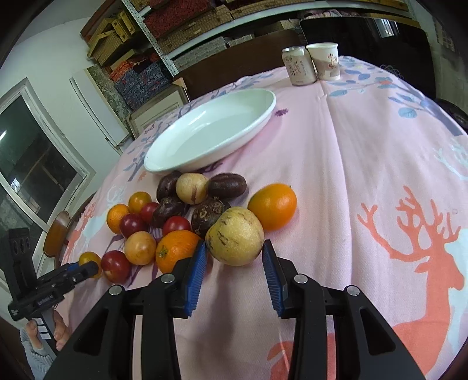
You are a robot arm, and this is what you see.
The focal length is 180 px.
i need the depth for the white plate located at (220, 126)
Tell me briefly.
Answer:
The white plate located at (220, 126) lies at roughly 0.320 m from the camera.
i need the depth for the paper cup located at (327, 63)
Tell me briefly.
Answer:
The paper cup located at (327, 63) lies at roughly 0.258 m from the camera.
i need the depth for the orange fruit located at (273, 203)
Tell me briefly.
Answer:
The orange fruit located at (273, 203) lies at roughly 0.130 m from the camera.
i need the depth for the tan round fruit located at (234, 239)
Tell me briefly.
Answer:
The tan round fruit located at (234, 239) lies at roughly 0.106 m from the camera.
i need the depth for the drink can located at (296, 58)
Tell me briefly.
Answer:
The drink can located at (296, 58) lies at roughly 0.276 m from the camera.
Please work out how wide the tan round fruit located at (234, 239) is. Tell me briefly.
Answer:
The estimated width of the tan round fruit located at (234, 239) is 0.034 m.
